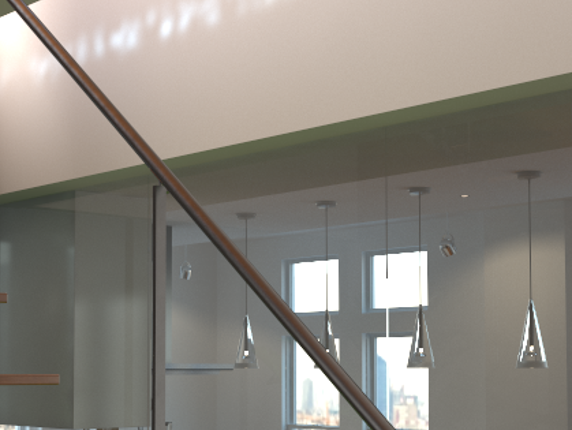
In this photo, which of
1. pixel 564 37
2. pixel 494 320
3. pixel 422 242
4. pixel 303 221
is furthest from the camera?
pixel 303 221

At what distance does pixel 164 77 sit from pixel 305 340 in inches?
104

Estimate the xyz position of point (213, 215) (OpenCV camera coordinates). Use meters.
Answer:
(-0.26, 0.00, 4.29)

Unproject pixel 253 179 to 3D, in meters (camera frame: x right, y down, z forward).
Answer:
(-0.11, -0.12, 4.15)

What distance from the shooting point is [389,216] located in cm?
368

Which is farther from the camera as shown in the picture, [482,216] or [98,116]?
[98,116]

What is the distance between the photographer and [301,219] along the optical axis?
13.0 ft

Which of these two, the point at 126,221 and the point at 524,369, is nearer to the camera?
the point at 524,369

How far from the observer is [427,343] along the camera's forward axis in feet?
11.6

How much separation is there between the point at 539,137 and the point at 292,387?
1182 mm

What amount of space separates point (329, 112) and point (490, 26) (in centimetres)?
62

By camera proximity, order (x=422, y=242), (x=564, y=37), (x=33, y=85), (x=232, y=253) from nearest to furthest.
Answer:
(x=232, y=253)
(x=564, y=37)
(x=422, y=242)
(x=33, y=85)

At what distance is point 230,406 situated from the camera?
4.13 meters

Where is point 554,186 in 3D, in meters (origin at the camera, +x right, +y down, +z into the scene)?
(0.71, -0.07, 3.26)

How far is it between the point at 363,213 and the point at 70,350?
5.53 feet

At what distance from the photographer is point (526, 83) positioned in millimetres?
3197

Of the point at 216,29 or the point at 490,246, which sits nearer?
the point at 490,246

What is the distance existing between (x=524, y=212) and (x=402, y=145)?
502mm

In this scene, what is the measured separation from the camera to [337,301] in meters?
3.80

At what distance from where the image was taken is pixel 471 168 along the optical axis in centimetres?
347

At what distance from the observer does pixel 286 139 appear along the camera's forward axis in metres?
3.94

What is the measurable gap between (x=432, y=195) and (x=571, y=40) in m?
0.67

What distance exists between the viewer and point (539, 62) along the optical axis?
315 cm
